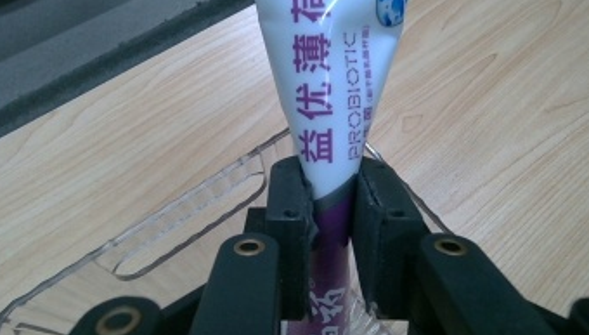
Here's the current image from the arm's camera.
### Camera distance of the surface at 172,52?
approx. 30.9 centimetres

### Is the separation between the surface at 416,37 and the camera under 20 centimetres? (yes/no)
no

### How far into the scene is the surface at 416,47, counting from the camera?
approx. 30.2 centimetres

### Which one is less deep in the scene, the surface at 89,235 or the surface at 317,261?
the surface at 317,261

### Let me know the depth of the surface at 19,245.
approx. 22.4 centimetres

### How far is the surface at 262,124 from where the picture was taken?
approx. 26.7 centimetres

